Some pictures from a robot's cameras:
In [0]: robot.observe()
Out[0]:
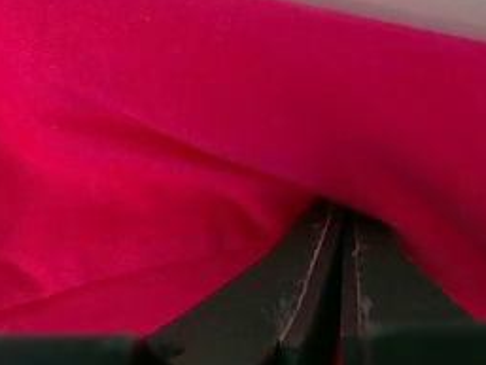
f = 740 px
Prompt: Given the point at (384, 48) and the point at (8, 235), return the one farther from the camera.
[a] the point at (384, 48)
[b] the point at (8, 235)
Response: [b] the point at (8, 235)

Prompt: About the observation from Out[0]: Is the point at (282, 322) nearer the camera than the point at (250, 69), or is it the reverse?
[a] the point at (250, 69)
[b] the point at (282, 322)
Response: [b] the point at (282, 322)

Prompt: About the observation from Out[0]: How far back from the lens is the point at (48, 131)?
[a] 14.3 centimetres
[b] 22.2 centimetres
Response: [a] 14.3 centimetres

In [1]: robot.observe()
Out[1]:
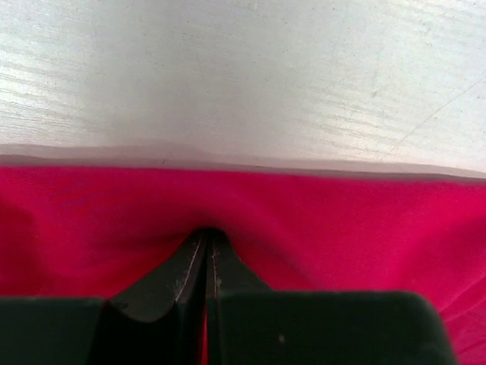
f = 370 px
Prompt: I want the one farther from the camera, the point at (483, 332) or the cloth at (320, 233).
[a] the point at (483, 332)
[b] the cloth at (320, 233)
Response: [a] the point at (483, 332)

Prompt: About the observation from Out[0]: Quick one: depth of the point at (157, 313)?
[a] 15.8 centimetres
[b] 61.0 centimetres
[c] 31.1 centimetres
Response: [a] 15.8 centimetres

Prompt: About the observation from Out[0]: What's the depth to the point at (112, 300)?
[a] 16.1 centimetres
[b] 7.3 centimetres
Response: [a] 16.1 centimetres

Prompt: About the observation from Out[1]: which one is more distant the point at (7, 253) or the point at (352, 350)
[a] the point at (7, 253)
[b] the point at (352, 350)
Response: [a] the point at (7, 253)

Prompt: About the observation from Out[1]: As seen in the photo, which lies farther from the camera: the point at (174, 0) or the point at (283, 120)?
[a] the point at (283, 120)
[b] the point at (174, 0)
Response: [a] the point at (283, 120)

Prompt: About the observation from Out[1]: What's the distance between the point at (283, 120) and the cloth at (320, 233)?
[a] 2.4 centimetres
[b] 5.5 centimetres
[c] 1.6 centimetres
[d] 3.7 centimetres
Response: [b] 5.5 centimetres

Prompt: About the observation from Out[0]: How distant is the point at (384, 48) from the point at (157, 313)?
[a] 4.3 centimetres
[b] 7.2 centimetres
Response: [b] 7.2 centimetres

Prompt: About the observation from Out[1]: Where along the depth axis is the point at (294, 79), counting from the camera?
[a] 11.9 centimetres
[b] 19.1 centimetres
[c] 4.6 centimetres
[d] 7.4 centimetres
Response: [a] 11.9 centimetres

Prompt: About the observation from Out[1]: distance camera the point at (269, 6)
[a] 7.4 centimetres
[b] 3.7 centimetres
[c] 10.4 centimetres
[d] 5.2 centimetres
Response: [c] 10.4 centimetres

